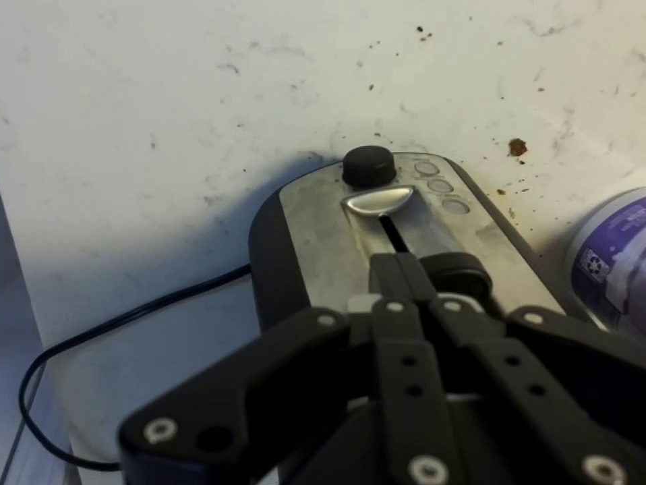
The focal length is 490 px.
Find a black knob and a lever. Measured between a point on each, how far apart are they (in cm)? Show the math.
Black knob: pixel (369, 167), depth ≈ 25.6 cm
Lever: pixel (459, 271), depth ≈ 20.3 cm
Offset in the image plane ≈ 5.9 cm
Depth offset = 25.6 − 20.3 = 5.3 cm
Straight-line distance = √(offset in the image plane² + depth offset²) = √(5.9² + 5.3²) = 7.9 cm
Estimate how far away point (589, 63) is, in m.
0.297
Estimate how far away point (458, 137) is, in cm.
31.1
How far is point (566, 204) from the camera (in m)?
0.356
